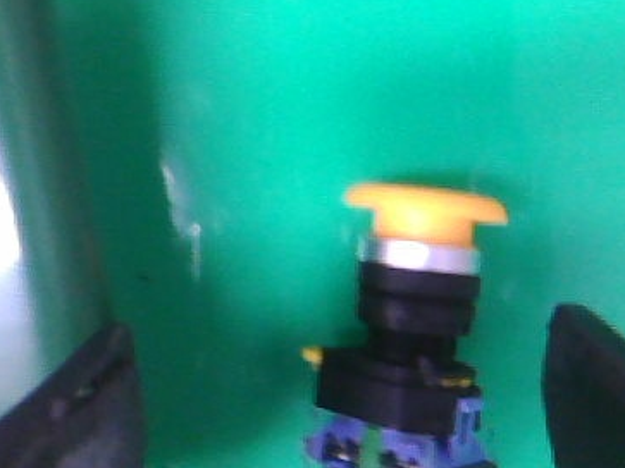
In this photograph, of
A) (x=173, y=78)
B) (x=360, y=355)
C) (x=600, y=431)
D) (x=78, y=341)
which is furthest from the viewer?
(x=173, y=78)

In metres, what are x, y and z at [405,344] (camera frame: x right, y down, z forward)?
(0.021, 0.024, 0.190)

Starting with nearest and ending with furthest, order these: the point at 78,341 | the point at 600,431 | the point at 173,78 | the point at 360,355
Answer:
the point at 600,431 < the point at 78,341 < the point at 360,355 < the point at 173,78

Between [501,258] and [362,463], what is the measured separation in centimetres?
6.9

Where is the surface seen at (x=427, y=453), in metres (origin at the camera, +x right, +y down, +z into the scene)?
(0.024, 0.046, 0.183)

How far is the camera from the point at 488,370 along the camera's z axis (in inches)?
8.99

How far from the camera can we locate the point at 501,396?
0.752 ft

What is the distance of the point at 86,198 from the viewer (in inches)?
6.31

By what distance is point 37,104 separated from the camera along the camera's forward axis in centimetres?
15.0

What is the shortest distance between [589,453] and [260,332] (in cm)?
13.1

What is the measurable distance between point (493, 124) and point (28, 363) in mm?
131

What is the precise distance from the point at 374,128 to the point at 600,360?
13.2cm

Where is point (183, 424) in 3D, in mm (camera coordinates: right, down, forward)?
(-33, 48, 224)

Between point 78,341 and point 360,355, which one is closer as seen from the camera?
point 78,341

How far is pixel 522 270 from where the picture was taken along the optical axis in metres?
0.227

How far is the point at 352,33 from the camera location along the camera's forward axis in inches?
8.58

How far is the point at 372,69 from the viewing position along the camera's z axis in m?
0.219

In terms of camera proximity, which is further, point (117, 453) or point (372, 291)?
point (372, 291)

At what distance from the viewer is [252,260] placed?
222 millimetres

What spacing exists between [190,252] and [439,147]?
0.071m

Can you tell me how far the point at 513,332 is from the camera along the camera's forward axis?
8.97 inches

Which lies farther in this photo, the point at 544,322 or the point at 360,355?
the point at 544,322
